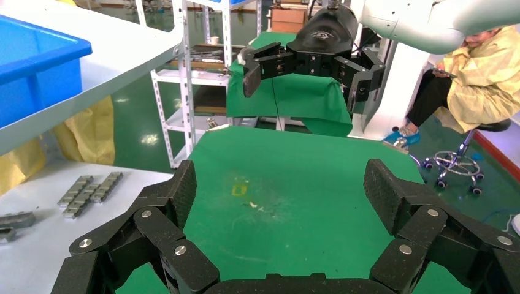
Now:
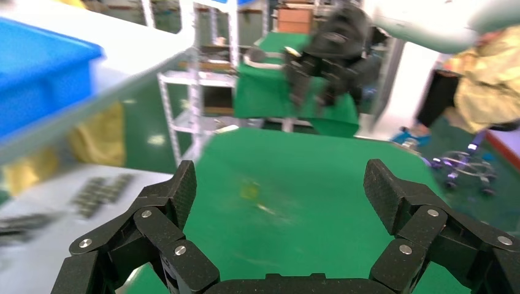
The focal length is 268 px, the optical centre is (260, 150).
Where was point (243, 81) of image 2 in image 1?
[235, 80]
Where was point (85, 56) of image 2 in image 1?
[74, 51]
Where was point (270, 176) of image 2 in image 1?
[263, 174]
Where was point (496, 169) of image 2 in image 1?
[483, 169]
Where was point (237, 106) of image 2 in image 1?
[230, 105]
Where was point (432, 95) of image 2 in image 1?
[423, 95]
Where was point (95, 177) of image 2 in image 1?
[85, 175]
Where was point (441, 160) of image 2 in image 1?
[433, 160]
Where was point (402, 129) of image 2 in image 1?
[394, 129]
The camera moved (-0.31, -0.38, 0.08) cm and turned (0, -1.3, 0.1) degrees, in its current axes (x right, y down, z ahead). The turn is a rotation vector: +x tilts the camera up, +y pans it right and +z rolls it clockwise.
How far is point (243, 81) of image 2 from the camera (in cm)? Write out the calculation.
Match in image 1: (235, 80)
Lens distortion: small
With the camera's turn undone = (235, 80) rotated by (0, 1.3, -0.1) degrees = (241, 80)
Parallax in x = 241 - 243 = -2 px, too small to triangulate
Estimated depth: about 141.1 cm
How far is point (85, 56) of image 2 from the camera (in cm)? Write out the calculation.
Match in image 1: (74, 51)
Lens distortion: small
With the camera's turn undone = (74, 51) rotated by (0, 1.3, -0.1) degrees = (83, 53)
Parallax in y = 53 - 56 = -3 px, too small to triangulate
Estimated depth: about 33.4 cm
